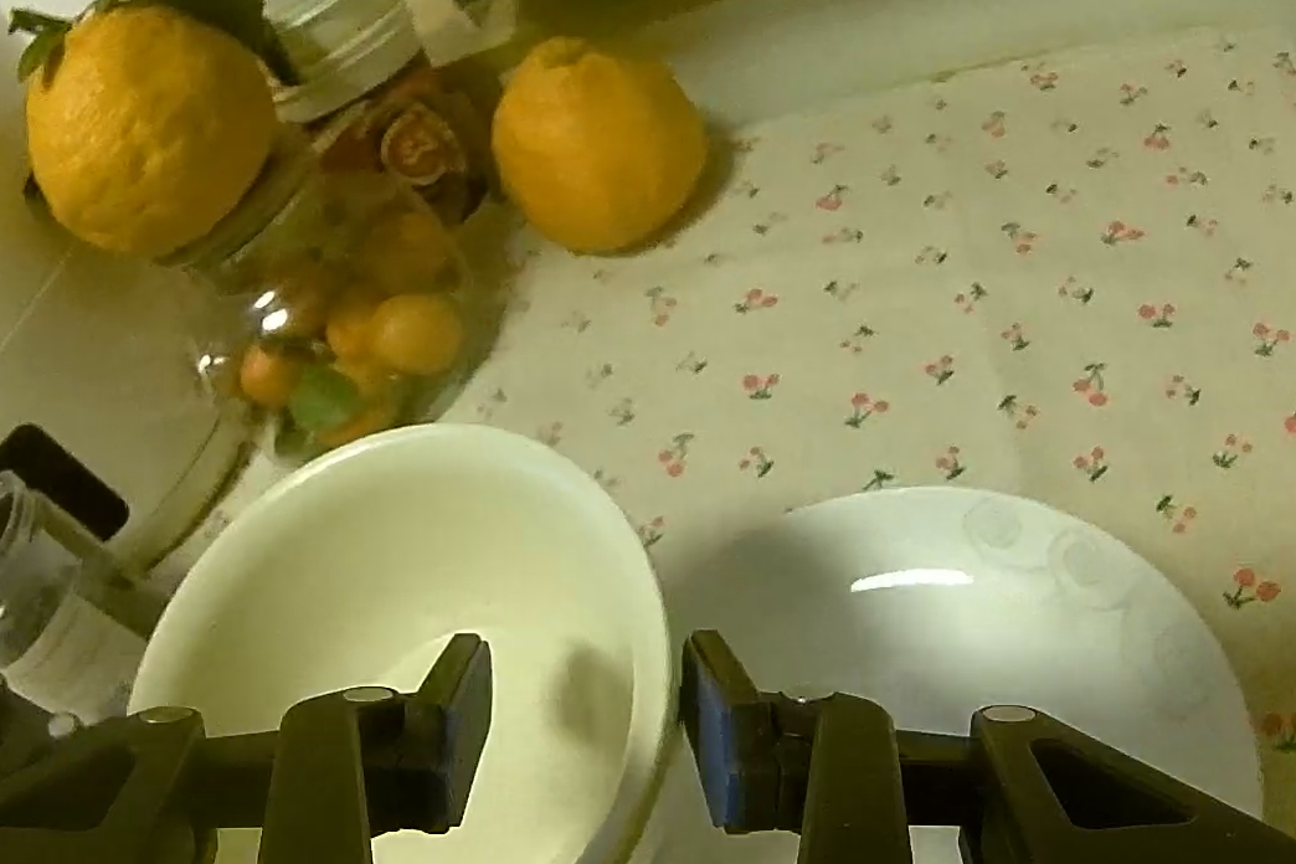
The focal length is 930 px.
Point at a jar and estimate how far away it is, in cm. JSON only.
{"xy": [27, 596], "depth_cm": 28.2}
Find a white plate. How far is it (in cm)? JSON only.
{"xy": [931, 602], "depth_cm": 22.7}
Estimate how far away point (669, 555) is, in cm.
30.3
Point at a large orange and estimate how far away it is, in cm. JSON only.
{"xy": [600, 148], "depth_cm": 36.9}
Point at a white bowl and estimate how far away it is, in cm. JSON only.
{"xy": [407, 540], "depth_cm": 16.6}
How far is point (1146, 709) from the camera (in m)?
0.179
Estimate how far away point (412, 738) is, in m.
0.102
